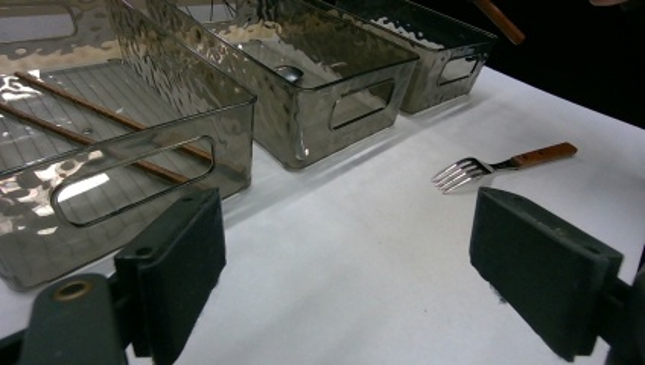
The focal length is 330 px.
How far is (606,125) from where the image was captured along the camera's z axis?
1.470ft

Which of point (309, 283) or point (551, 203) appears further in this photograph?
point (551, 203)

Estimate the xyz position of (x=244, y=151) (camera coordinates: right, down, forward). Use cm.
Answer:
(-5.4, -2.2, 22.7)

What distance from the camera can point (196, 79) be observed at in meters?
0.26

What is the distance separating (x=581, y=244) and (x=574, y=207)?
296 mm

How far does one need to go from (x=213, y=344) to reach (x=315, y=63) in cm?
35.2

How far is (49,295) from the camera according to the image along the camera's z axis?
5.9cm

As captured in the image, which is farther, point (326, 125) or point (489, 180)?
point (489, 180)

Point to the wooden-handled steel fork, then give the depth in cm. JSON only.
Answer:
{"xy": [507, 165], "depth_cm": 32.3}

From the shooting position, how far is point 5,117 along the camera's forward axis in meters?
0.27

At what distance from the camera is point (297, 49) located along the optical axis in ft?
1.47

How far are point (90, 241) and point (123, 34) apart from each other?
0.26m

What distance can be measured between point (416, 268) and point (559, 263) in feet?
0.53

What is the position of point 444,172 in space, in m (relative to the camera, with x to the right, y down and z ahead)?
(0.114, -0.009, 0.308)

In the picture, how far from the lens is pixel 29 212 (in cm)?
14.8

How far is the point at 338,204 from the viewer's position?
0.26 meters

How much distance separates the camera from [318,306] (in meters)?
0.19

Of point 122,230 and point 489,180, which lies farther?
point 489,180
